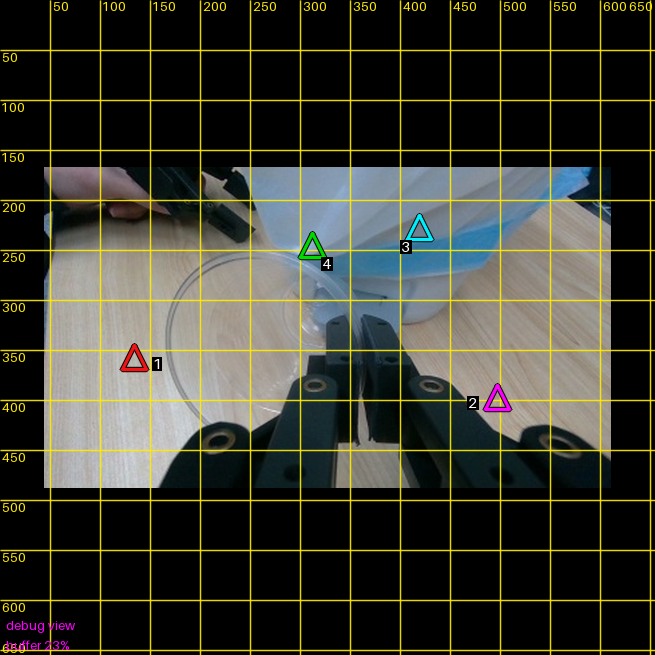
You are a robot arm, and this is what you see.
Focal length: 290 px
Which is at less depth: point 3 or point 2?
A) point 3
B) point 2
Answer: A
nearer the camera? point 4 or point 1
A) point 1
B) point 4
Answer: B
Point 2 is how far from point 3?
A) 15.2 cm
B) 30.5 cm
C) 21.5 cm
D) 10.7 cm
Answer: A
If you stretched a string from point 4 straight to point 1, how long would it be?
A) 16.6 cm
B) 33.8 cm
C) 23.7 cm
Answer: A
